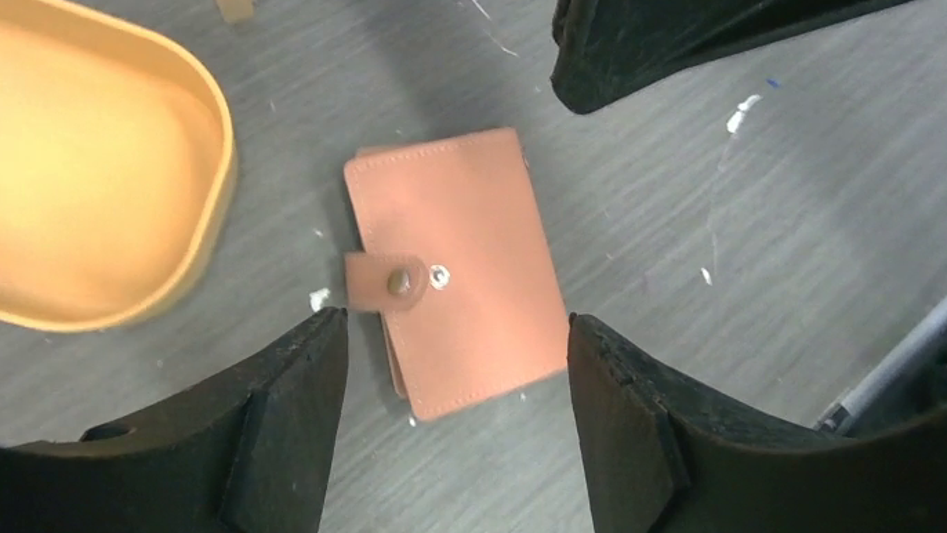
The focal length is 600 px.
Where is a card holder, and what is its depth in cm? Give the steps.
Position in the image: (452, 271)
Endpoints: (414, 145), (482, 399)
Size in pixels = √((482 − 414)² + (399 − 145)²) = 263 px
Actual size ≈ 10.3 cm
Distance from the camera = focal length × actual size ÷ size in pixels = 600 × 10.3 ÷ 263 = 23.5 cm
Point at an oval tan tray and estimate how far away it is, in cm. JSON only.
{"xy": [58, 142], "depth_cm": 22.1}
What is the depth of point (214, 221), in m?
0.21
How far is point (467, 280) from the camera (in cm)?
23.8
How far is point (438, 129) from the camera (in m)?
0.26
